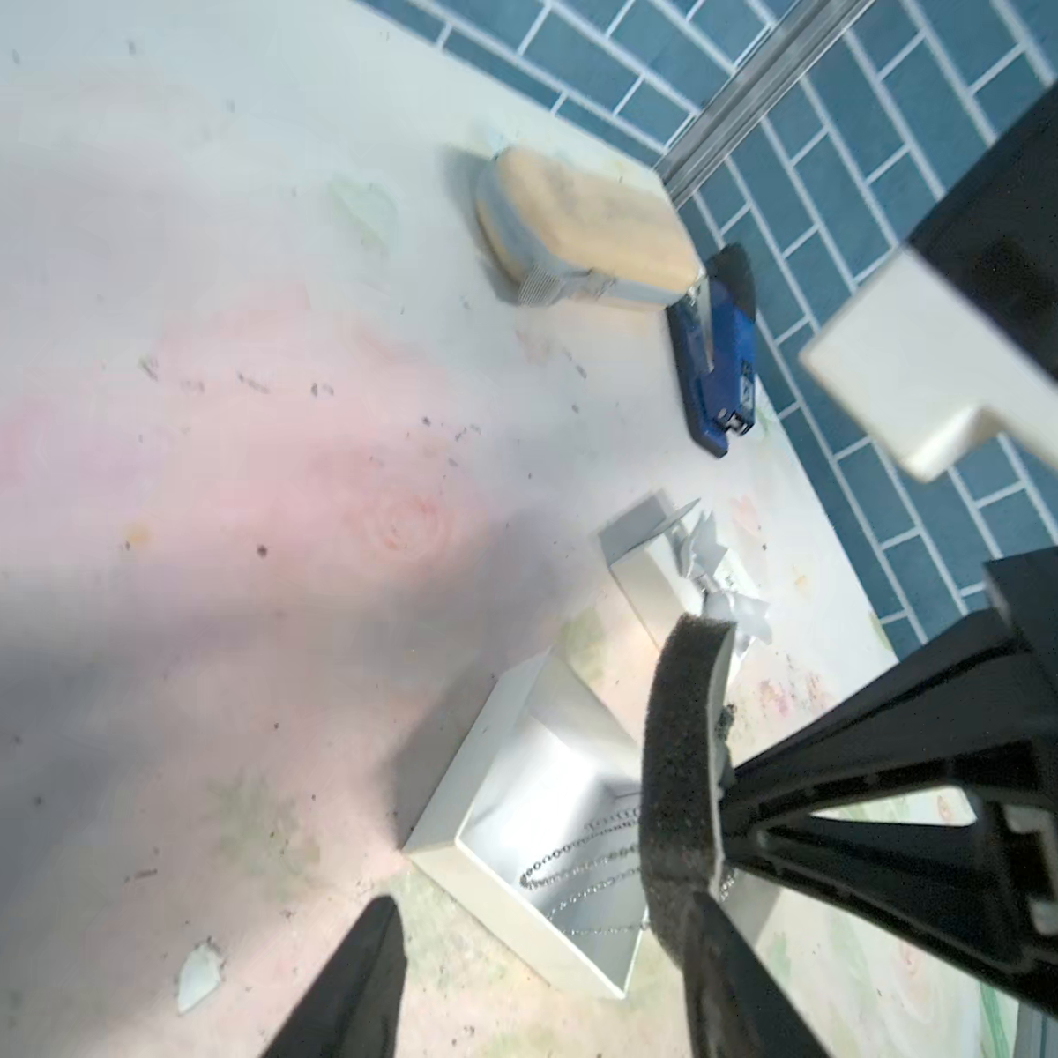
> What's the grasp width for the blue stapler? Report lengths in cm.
5.7
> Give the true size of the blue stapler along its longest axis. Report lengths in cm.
14.5
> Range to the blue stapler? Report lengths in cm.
42.5
